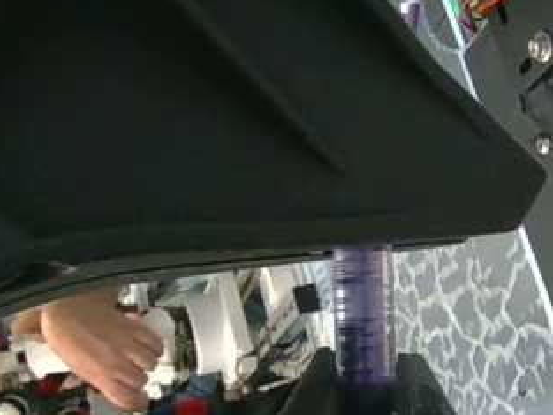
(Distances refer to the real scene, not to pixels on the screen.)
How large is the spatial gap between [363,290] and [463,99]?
0.035m

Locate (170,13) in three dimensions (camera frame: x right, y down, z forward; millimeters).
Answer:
(-13, -25, 104)

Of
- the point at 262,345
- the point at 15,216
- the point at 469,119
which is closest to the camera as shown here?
the point at 15,216

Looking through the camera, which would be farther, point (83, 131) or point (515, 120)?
point (515, 120)

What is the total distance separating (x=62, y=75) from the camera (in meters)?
0.102

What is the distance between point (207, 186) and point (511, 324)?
0.373 m

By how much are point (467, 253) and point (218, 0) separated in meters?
0.393

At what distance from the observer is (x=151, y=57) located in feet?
0.349

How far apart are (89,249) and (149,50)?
0.030 metres

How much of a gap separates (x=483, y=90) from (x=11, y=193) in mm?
375

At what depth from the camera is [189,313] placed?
1.060 meters

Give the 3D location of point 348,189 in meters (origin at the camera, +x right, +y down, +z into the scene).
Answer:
(0.011, -0.003, 0.113)

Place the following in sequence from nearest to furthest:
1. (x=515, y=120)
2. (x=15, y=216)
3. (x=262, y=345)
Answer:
(x=15, y=216), (x=515, y=120), (x=262, y=345)

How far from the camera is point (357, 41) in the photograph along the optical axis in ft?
0.386

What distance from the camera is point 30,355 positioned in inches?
39.69

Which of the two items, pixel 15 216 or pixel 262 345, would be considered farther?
pixel 262 345

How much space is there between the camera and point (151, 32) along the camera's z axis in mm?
107

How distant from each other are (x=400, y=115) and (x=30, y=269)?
2.30 inches

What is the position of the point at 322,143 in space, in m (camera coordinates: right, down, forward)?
(0.007, -0.009, 0.110)

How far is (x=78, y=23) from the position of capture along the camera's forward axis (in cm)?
10.4

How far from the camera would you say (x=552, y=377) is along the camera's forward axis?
1.331 ft

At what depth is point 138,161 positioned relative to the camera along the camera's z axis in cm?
10.3

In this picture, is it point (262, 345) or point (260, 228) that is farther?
point (262, 345)
